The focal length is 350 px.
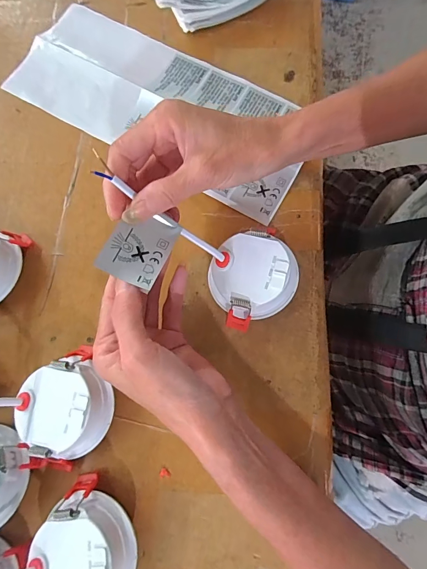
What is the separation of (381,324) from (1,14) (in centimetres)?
50.4

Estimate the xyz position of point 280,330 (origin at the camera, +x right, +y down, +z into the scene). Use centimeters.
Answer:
(5.4, 3.7, 28.5)

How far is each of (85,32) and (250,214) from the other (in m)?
0.259

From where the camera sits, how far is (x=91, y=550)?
0.721 ft

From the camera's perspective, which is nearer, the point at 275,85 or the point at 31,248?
the point at 31,248

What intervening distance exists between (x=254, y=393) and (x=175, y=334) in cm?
7.7

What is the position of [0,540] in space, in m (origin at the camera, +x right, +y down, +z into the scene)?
(-0.149, 0.179, 0.246)

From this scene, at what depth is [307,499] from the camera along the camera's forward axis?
21.8cm

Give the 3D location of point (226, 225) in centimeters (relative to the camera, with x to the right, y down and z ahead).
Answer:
(1.2, -5.2, 31.2)

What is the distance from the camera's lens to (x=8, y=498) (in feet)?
0.789

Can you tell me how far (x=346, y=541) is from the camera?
0.212 m

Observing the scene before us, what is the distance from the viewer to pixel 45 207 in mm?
317

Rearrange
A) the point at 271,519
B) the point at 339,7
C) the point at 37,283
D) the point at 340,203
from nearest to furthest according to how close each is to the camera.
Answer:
the point at 271,519
the point at 37,283
the point at 340,203
the point at 339,7

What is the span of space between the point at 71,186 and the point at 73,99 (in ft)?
0.309

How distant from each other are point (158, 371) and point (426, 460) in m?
0.281

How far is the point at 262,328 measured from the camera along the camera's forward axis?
28.6 centimetres

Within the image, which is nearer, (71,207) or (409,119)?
(409,119)

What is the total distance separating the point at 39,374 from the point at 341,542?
226mm

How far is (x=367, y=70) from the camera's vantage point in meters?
1.328

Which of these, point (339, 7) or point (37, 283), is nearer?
point (37, 283)

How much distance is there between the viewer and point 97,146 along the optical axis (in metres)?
0.332

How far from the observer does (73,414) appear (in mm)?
241

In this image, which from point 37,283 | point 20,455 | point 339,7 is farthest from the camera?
point 339,7
